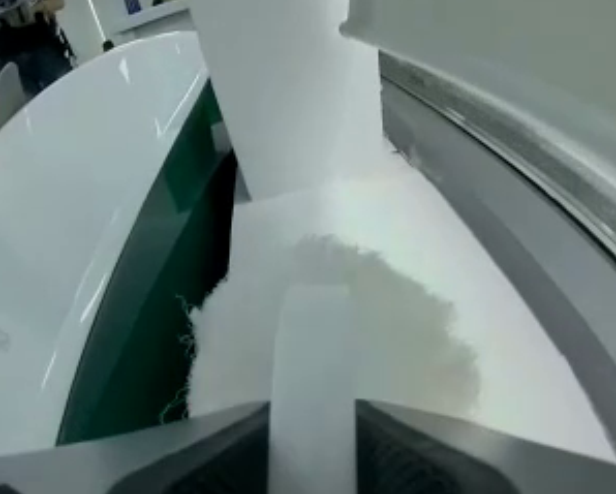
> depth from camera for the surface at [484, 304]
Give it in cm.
23.0
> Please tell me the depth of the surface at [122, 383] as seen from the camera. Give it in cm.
25.0
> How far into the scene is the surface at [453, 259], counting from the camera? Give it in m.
0.270
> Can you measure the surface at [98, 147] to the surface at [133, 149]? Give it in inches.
4.1
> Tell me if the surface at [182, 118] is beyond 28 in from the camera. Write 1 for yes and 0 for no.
0
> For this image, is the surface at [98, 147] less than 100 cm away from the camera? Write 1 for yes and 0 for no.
1
